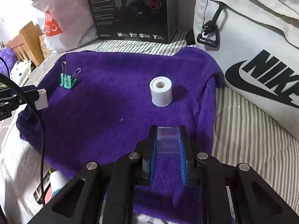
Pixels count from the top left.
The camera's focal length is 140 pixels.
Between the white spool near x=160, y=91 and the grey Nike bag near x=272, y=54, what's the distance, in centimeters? 15.0 centimeters.
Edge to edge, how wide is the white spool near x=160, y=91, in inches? 1.1 inches.
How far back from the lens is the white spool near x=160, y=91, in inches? 6.8 inches.
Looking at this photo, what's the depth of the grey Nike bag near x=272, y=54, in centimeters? 12.4 centimeters.
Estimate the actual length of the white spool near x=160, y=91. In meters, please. 0.042 meters.
